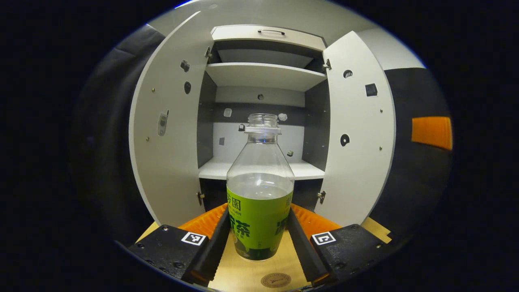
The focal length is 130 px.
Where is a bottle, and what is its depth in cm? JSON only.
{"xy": [260, 174], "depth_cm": 9.7}
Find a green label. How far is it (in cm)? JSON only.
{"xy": [258, 216], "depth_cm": 8.8}
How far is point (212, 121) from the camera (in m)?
0.611
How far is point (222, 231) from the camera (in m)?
0.085
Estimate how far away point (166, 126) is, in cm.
20.8
